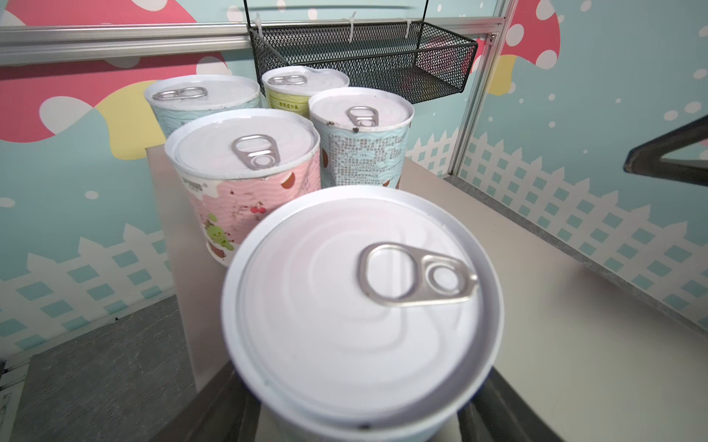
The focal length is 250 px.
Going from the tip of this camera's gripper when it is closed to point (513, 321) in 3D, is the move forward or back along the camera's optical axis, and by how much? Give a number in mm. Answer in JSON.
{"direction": "forward", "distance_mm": 35}

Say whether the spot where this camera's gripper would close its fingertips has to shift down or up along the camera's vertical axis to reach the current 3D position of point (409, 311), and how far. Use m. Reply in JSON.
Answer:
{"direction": "up", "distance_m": 0.028}

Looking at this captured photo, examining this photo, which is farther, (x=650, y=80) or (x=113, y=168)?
(x=650, y=80)

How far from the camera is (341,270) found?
0.233 feet

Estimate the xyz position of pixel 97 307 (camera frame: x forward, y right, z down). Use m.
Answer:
(0.478, -0.507, 0.171)

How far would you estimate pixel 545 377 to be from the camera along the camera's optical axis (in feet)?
0.361

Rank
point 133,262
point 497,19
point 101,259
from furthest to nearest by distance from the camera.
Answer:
point 497,19 → point 133,262 → point 101,259

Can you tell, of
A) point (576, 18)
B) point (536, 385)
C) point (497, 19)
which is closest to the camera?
point (536, 385)

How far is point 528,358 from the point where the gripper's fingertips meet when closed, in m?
0.084

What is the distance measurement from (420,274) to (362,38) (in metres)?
0.515

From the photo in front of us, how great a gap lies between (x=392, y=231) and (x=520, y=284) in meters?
0.109

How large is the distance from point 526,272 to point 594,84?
68.3 centimetres

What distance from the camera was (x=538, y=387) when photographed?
107 millimetres

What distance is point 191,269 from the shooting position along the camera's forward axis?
14.3 centimetres

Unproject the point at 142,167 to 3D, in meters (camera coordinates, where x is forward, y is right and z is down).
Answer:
(0.412, -0.361, -0.072)

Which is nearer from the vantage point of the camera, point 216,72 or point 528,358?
point 528,358

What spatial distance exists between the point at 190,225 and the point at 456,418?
0.596ft

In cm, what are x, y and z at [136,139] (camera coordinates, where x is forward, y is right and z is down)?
(38.9, -35.1, -10.8)

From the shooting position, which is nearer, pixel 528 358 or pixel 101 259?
pixel 528 358

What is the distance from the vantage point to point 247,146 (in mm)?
127

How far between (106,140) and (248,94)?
350 mm

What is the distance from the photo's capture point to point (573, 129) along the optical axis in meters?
0.627

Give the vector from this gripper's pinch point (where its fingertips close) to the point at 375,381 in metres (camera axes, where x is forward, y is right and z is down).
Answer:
(-0.043, 0.004, -0.019)

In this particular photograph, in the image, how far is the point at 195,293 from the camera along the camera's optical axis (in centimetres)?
13.2

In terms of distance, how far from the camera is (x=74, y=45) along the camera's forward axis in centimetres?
29.2

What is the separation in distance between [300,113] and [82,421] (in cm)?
53.3

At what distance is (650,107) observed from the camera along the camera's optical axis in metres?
0.510
